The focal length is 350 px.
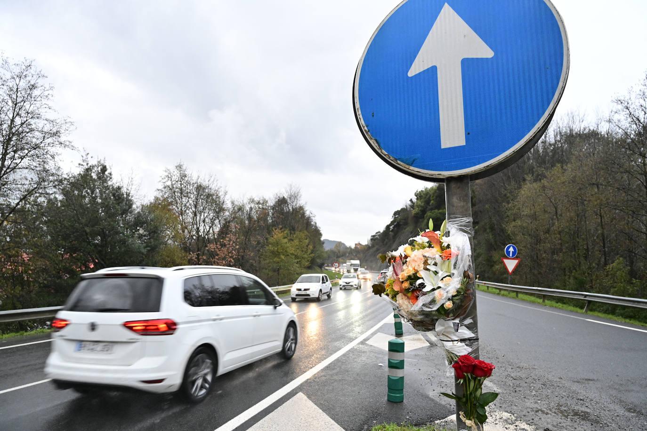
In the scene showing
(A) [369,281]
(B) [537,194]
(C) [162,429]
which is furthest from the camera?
(A) [369,281]

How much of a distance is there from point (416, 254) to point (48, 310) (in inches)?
492

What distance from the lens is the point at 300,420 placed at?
388cm

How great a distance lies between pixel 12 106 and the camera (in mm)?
18234

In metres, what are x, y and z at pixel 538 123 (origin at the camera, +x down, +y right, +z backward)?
(-0.49, 1.15, -1.88)

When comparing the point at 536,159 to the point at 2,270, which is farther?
the point at 536,159

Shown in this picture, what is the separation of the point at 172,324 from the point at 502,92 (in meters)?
4.16

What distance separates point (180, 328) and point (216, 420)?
1.15m

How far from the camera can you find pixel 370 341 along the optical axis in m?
8.47

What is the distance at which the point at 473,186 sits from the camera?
53.8 meters

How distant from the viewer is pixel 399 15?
2.36m

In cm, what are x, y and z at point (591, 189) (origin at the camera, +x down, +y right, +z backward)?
(-150, 1537, -2014)

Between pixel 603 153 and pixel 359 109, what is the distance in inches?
919

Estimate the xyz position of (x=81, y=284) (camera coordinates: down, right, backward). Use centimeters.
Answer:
(92, -324, -471)

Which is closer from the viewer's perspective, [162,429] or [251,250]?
[162,429]

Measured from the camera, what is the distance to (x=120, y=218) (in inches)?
910

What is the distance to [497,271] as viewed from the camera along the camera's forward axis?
37.7 metres

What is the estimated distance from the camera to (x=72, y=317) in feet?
14.3

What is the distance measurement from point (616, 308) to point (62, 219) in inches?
1117

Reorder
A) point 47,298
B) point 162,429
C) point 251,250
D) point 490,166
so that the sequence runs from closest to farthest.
point 490,166
point 162,429
point 47,298
point 251,250

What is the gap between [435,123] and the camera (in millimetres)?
2143

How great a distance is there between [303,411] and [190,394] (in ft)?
4.70

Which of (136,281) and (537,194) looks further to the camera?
(537,194)
